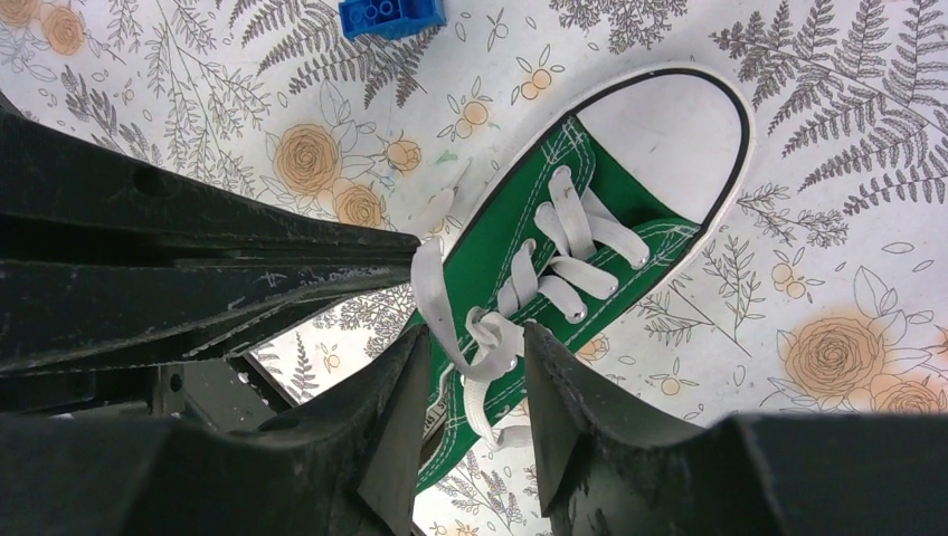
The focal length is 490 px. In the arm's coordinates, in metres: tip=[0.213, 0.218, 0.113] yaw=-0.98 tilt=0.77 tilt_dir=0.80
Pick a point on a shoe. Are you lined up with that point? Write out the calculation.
Shoe: at (600, 209)
Going straight down, the gripper lands at: (500, 304)
Offset right in the picture ≈ 0.039 m
Offset up in the picture ≈ 0.038 m
Picture right, in the arm's axes = (cos(yaw), sin(yaw)) = (cos(-0.98), sin(-0.98)) = (0.557, -0.830)
Picture up, in the arm's axes = (-sin(yaw), cos(yaw)) = (0.830, 0.557)
Move = offset right * picture right + offset up * picture up = 0.039 * (0.557, -0.830) + 0.038 * (0.830, 0.557) = (0.053, -0.011) m
Goal = tip + move = (0.213, 0.218) + (0.053, -0.011) = (0.266, 0.207) m
Length of the move = sqrt(0.053^2 + (-0.011)^2) = 0.054 m
Lined up (within 0.02 m)? 0.054 >= 0.02, so no
